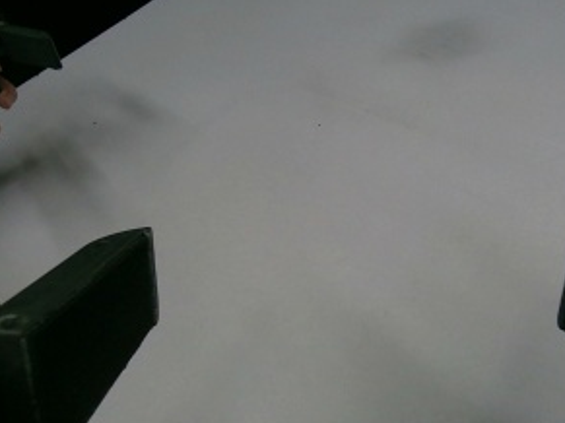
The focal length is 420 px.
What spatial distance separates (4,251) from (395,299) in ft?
0.96

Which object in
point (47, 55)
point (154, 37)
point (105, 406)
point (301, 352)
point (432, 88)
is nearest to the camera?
point (301, 352)

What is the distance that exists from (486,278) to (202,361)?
142 millimetres

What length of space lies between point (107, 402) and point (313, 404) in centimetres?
11.0

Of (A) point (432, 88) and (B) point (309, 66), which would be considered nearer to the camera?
(A) point (432, 88)

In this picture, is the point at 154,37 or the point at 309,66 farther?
the point at 154,37

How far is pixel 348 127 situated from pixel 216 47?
0.653 feet

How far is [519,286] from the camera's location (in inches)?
6.98

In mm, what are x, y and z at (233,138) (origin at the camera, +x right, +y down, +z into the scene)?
(-35, -54, 314)

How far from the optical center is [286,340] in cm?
20.4

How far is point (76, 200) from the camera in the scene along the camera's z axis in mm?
337

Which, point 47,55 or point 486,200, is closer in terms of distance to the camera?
point 486,200

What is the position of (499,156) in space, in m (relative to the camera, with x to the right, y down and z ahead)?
(0.119, -0.030, 0.221)

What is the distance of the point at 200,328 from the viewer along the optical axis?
0.23m

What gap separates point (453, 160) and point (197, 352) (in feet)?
0.57

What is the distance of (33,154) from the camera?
0.41 meters

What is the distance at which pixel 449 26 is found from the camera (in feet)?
1.00

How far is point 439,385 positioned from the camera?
0.17 m

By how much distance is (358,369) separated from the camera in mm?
183

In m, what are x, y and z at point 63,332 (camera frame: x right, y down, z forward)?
(-0.032, 0.018, 0.064)

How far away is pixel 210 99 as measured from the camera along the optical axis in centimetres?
35.7

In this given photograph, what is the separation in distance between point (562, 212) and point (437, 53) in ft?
0.50

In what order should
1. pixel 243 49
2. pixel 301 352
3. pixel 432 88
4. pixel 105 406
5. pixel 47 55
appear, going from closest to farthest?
pixel 301 352, pixel 105 406, pixel 432 88, pixel 47 55, pixel 243 49
